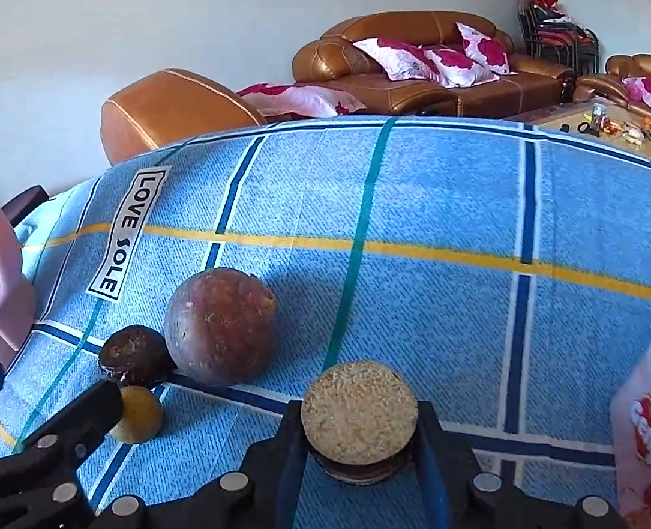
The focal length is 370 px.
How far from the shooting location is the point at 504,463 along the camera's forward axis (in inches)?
4.13

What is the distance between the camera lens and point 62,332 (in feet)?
0.651

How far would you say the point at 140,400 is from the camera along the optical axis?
0.135 metres

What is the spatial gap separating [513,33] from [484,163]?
155.60 inches

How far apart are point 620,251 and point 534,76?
2.954m

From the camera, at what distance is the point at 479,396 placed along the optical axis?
12.8cm

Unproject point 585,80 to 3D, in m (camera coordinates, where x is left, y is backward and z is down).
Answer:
(-2.053, -2.203, -1.626)

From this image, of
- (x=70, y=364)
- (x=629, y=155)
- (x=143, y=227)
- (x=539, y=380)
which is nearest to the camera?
(x=539, y=380)

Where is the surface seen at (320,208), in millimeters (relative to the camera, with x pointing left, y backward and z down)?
(3, -186, -28)

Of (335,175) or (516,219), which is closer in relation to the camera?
(516,219)

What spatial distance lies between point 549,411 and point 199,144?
0.262 m

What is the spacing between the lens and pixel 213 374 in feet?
0.441

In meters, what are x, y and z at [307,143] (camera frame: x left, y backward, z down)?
(0.011, -0.207, -0.070)

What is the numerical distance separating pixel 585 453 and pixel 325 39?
247.0 centimetres

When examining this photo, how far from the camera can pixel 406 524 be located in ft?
0.317

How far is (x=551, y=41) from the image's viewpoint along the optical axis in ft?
8.195

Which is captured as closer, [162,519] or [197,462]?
[162,519]

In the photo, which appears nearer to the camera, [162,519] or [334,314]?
[162,519]

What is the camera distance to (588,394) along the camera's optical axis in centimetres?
11.8

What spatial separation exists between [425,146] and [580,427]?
0.498 ft

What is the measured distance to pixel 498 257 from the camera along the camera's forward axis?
0.504ft

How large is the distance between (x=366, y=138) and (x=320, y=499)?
17.5 centimetres

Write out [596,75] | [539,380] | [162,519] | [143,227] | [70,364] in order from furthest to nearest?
[596,75] > [143,227] > [70,364] > [539,380] > [162,519]
